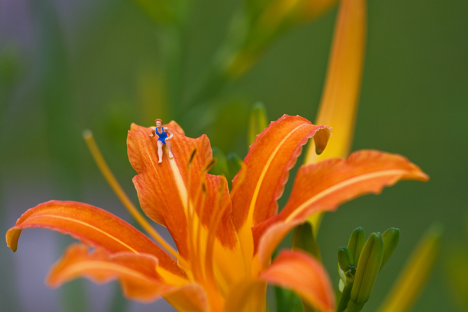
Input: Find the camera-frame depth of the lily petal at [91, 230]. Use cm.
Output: 25.7 cm
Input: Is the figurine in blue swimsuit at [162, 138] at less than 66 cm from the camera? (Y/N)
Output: Y
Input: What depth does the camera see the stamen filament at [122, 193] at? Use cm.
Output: 27.9 cm
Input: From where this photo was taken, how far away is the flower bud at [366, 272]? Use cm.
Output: 26.4 cm
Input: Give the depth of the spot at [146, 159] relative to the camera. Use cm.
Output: 28.1 cm
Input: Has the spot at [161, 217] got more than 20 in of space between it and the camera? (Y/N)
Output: N
